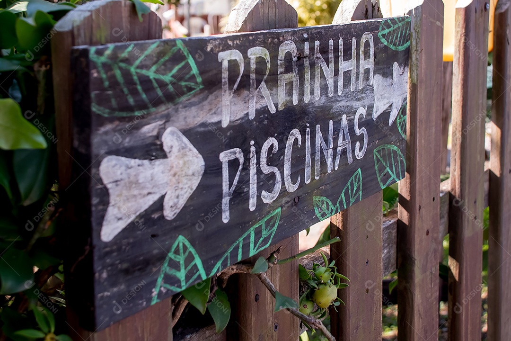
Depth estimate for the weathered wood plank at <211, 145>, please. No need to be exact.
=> 1.3 m.
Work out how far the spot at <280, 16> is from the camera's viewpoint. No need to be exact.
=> 1.5 m.
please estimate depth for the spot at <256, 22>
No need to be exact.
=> 1.4 m.
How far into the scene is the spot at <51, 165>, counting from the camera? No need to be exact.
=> 1.2 m.
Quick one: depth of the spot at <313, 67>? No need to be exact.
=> 1.5 m.
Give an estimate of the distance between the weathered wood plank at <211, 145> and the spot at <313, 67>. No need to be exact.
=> 0.3 m.
